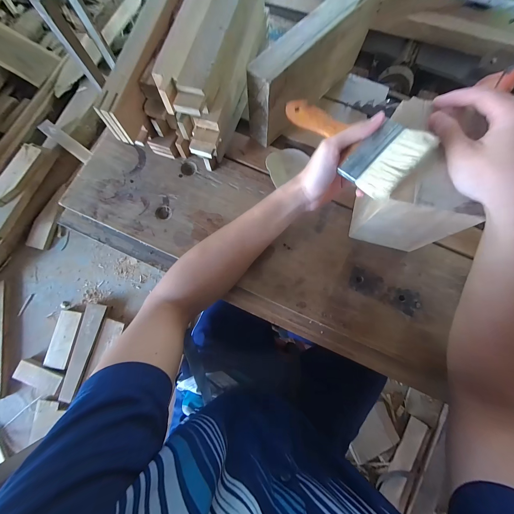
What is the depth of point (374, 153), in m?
0.271
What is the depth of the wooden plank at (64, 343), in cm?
116.1
